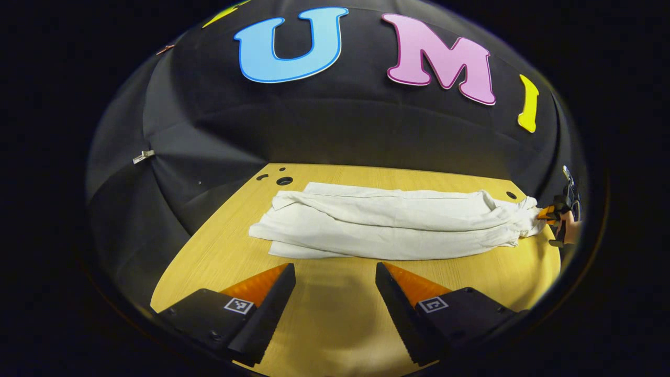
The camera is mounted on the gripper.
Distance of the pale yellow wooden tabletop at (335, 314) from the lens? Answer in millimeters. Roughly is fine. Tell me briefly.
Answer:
Close to 183 mm.
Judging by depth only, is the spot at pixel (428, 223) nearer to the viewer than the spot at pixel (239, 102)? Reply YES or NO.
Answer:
YES
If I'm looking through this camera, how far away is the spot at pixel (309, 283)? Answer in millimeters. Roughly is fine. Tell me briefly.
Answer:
Somewhere near 233 mm.
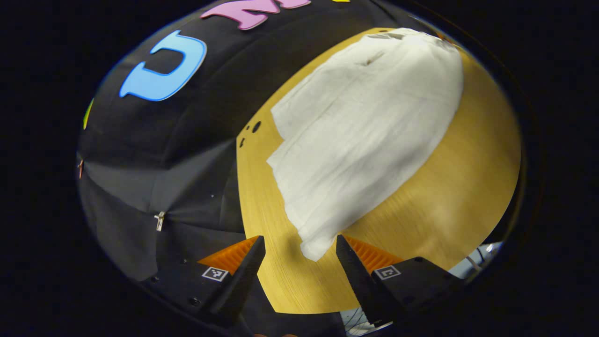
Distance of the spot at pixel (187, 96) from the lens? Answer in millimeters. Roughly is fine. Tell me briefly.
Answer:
Close to 350 mm.
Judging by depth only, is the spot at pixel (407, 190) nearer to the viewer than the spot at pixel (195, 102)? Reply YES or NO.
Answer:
YES
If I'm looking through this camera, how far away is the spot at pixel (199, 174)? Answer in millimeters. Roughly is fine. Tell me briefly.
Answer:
Somewhere near 563 mm.
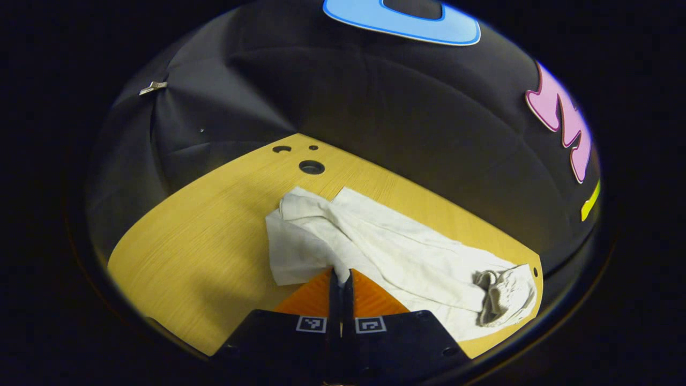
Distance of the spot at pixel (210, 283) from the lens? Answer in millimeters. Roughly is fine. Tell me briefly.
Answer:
Close to 128 mm.
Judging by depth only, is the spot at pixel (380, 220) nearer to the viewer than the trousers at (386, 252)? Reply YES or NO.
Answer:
NO
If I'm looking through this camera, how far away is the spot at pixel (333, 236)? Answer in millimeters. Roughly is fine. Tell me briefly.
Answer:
Somewhere near 218 mm.
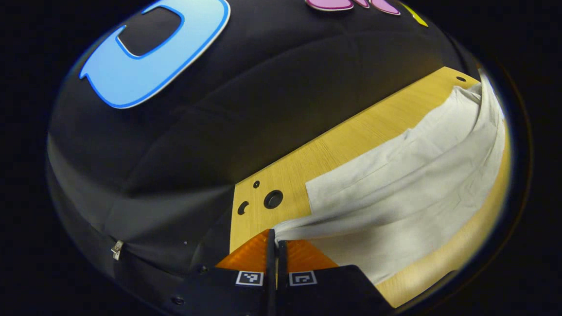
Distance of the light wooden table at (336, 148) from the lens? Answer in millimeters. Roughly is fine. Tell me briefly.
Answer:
Close to 362 mm.
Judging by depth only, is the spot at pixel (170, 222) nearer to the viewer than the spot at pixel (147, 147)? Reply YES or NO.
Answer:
NO
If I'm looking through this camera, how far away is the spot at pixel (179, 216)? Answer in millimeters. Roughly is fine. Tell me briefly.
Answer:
Somewhere near 381 mm.
